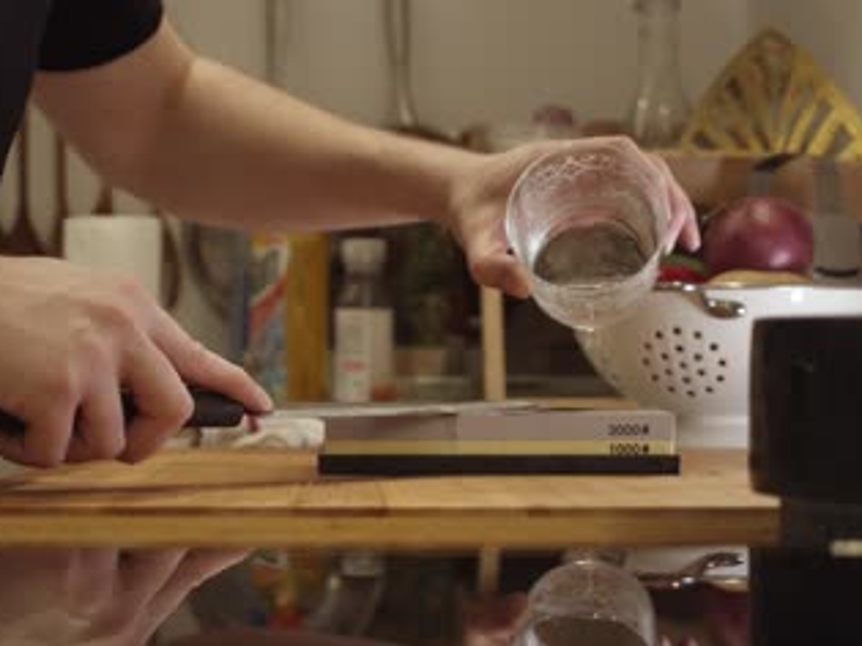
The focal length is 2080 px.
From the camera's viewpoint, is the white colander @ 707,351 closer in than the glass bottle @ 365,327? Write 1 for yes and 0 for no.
1
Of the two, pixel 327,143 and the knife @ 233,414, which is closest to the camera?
knife @ 233,414
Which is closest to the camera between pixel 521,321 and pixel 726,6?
pixel 521,321
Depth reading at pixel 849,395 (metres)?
0.76
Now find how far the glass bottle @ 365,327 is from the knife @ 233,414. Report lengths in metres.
0.91
